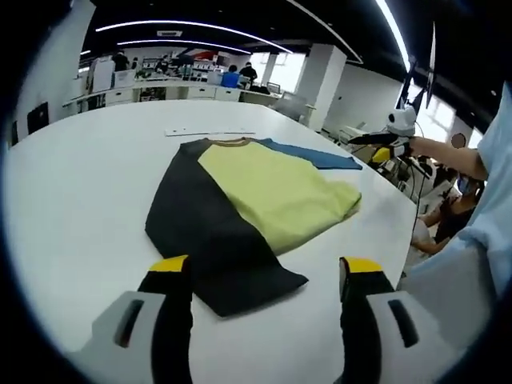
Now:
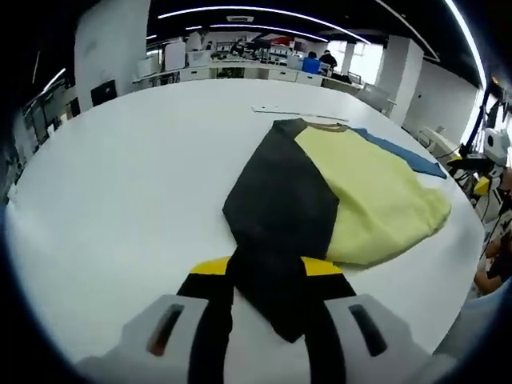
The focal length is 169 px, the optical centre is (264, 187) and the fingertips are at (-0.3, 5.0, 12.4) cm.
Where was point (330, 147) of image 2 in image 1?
[231, 162]
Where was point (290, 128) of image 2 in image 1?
[194, 149]
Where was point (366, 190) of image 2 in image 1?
[261, 195]
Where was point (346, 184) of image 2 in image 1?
[242, 194]
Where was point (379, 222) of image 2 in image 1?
[274, 221]
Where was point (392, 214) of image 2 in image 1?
[288, 212]
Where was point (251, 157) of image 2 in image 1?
[162, 180]
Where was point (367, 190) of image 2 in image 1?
[263, 195]
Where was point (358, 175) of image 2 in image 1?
[256, 183]
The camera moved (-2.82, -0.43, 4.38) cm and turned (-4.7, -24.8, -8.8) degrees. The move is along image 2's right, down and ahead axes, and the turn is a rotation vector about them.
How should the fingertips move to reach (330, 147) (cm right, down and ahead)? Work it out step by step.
In image 1: (231, 162)
Lens distortion: too large to triangulate
Depth by eye ≈ 27.6 cm
Right of the camera ≈ 11.6 cm
Down from the camera ≈ -7.0 cm
From the fingertips = (right, down, depth) − fingertips = (11.6, -7.0, 27.6) − (-0.3, 5.0, 12.4) = (11.9, -12.0, 15.2) cm
Is that point where the fingertips would close? no
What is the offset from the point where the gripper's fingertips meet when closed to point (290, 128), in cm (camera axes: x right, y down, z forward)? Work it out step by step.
In image 1: (194, 149)
Lens distortion: too large to triangulate
Depth by eye ≈ 31.4 cm
Right of the camera ≈ 5.0 cm
Down from the camera ≈ -11.6 cm
From the fingertips = (right, down, depth) − fingertips = (5.0, -11.6, 31.4) − (-0.3, 5.0, 12.4) = (5.3, -16.6, 19.0) cm
Is that point where the fingertips would close? no
